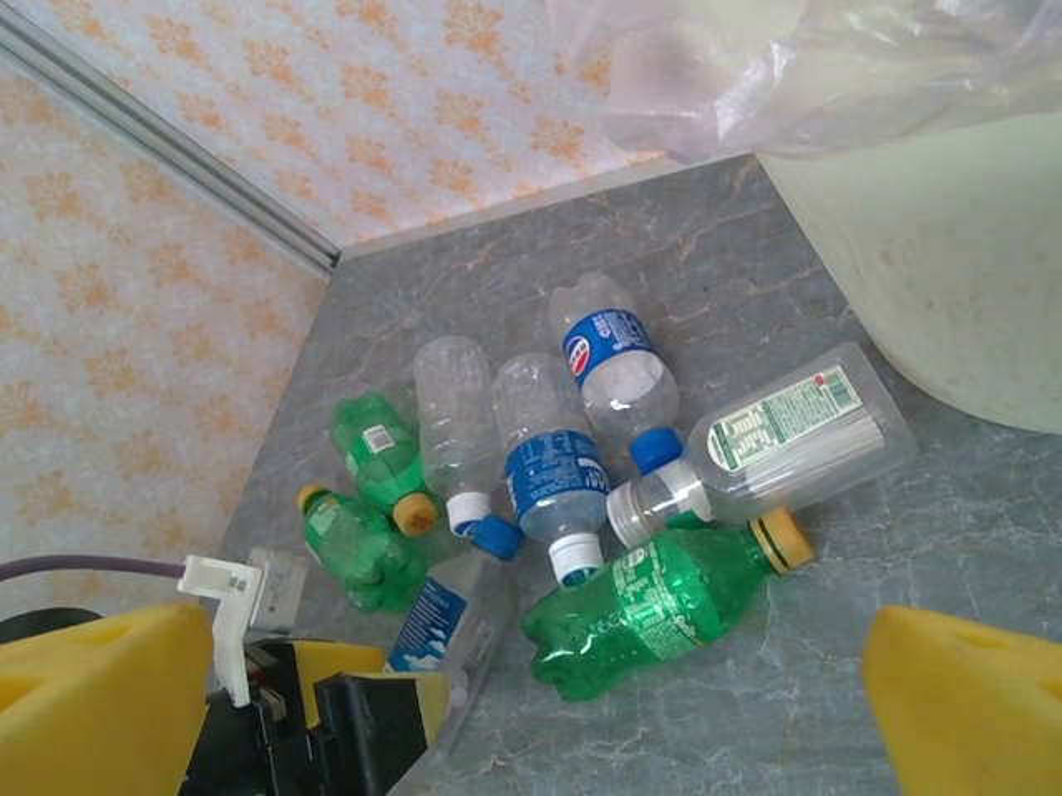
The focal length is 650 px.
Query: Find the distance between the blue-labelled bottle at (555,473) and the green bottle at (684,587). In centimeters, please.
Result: About 11.4cm.
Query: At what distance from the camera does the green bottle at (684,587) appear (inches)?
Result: Looks like 12.7in.
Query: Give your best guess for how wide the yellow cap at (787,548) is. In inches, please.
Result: Maybe 0.8in.
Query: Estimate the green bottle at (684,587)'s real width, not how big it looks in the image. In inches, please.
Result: Somewhere near 2.2in.
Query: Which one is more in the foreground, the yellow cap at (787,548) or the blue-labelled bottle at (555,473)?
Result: The nearer one is the yellow cap.
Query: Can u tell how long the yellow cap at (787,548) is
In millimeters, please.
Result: Somewhere around 29mm.
